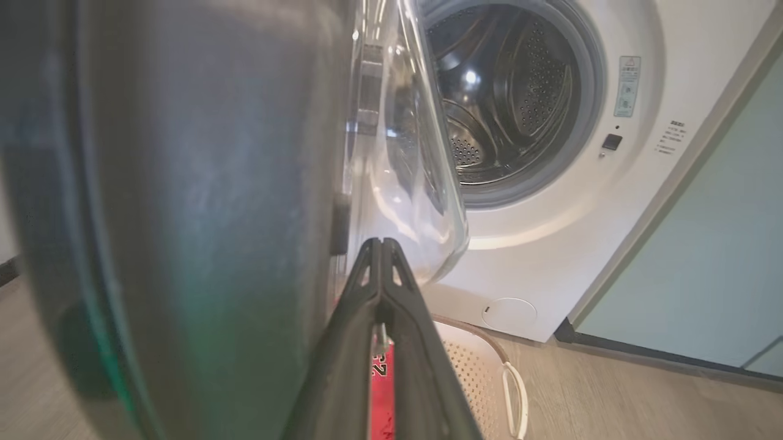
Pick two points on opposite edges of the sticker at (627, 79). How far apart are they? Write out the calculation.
Physical span ~ 7.9 cm
Opposite edges: (624, 116), (630, 56)
Apparent span = sqrt((630 - 624)**2 + (116 - 56)**2) = 60 px
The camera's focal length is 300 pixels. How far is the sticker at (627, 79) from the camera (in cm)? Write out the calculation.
Depth = focal length * physical span / apparent span = 300 * 7.9 / 60 = 39.5 cm
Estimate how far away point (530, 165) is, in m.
0.502
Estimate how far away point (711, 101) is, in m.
0.373
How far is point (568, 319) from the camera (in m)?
0.675
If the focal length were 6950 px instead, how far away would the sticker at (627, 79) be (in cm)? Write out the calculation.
Depth = focal length * physical span / apparent span = 6950 * 7.9 / 60 = 915.1 cm
